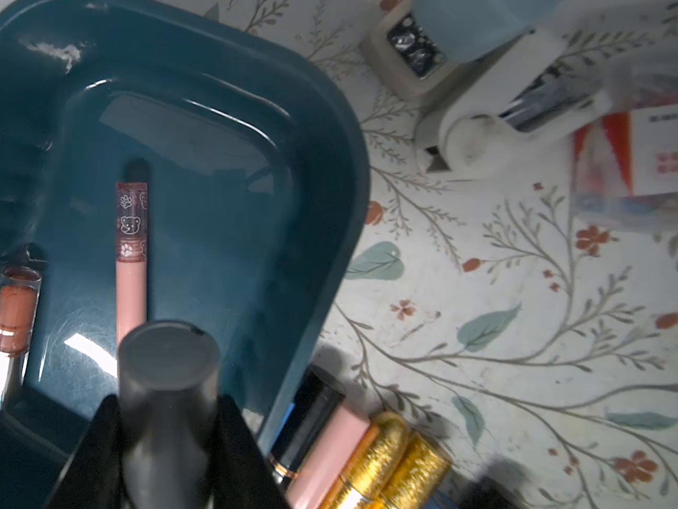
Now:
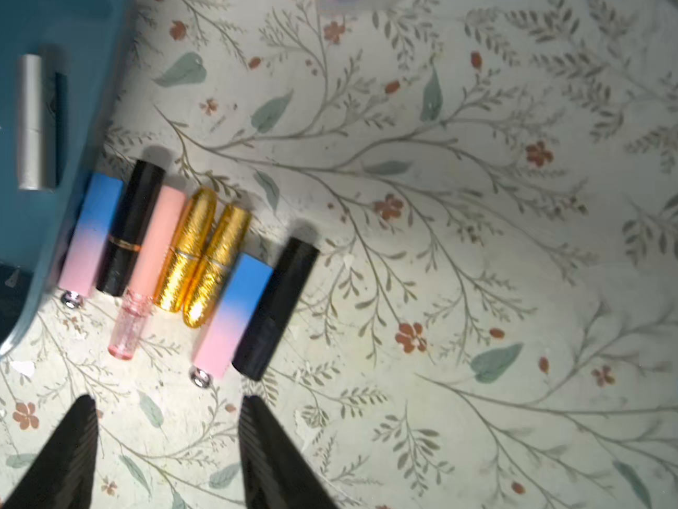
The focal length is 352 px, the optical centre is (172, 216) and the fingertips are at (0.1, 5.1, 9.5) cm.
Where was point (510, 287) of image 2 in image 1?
out of view
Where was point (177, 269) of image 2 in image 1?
[348, 508]
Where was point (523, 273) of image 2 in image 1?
out of view
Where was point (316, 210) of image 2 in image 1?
[531, 453]
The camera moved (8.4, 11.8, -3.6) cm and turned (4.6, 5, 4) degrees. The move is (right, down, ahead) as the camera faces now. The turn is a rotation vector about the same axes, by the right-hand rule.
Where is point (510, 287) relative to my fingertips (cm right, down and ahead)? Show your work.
Same point in image 1: out of view, so can't triangulate
Depth by eye: about 21.2 cm
Right of the camera: about 20.4 cm
Down from the camera: about 4.0 cm
Offset = (right, down, depth) - fingertips = (20.4, 4.0, 21.2) - (0.1, 5.1, 9.5) = (20.3, -1.1, 11.7) cm
Between the fingers? no
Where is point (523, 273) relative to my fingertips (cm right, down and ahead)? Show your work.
Same point in image 1: out of view, so can't triangulate
Depth by eye: about 21.1 cm
Right of the camera: about 21.2 cm
Down from the camera: about 3.2 cm
Offset = (right, down, depth) - fingertips = (21.2, 3.2, 21.1) - (0.1, 5.1, 9.5) = (21.1, -1.9, 11.6) cm
Between the fingers? no
